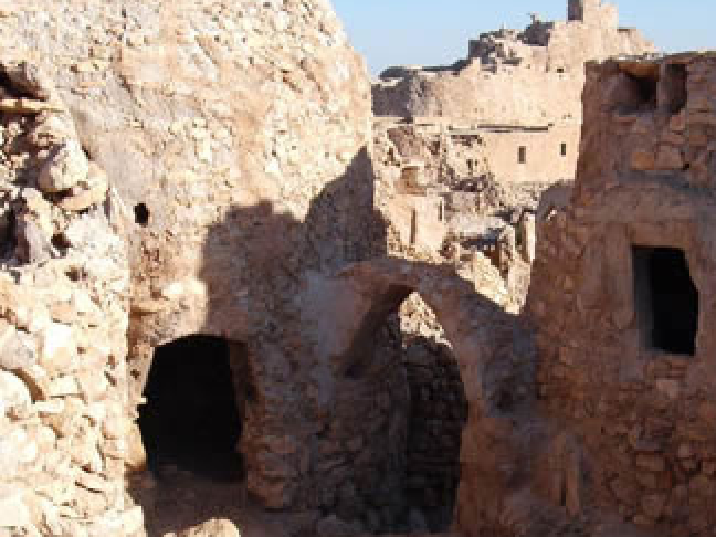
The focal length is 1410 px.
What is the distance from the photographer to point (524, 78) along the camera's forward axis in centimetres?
2814

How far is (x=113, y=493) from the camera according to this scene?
7471 millimetres

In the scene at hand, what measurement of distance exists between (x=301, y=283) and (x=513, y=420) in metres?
2.30

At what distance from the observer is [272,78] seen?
1150 cm

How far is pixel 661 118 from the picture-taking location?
9.31 m

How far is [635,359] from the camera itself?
31.1ft

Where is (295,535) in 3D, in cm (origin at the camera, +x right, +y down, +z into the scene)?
(-48, 206, 1097)

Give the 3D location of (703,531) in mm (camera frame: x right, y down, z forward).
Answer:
(2242, 1706, 9120)

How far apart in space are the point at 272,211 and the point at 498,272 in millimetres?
4017

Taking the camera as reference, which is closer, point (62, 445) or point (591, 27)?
point (62, 445)

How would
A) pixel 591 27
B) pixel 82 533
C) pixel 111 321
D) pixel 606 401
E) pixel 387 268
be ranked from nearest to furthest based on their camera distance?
pixel 82 533
pixel 111 321
pixel 606 401
pixel 387 268
pixel 591 27

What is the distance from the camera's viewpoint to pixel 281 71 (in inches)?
456

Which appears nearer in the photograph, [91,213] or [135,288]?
[91,213]

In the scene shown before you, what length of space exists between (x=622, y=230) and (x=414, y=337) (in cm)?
439

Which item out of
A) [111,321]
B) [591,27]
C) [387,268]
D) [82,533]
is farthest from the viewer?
[591,27]

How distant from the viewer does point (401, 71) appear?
29.4 m

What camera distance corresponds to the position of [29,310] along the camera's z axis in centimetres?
690

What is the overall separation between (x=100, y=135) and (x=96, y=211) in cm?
246

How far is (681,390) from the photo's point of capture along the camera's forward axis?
30.1 feet

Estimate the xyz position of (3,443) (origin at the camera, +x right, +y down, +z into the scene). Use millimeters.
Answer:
(-1572, 774, 6361)

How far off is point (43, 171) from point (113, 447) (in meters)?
1.67

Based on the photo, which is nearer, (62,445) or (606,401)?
(62,445)

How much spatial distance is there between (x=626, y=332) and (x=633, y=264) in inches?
18.5
